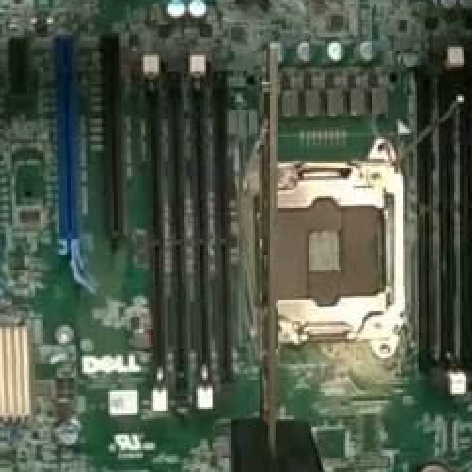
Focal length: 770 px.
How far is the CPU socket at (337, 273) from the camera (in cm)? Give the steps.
Actual size ≈ 8.3 cm
Opposite edges: (337, 163), (337, 339)
Apparent size = 339 - 163 = 176 px
Distance = focal length × actual size / apparent size = 770 × 8.3 / 176 = 36.3 cm
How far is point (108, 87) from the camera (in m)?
0.35
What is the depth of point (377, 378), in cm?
36.8
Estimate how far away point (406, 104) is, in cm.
36.5
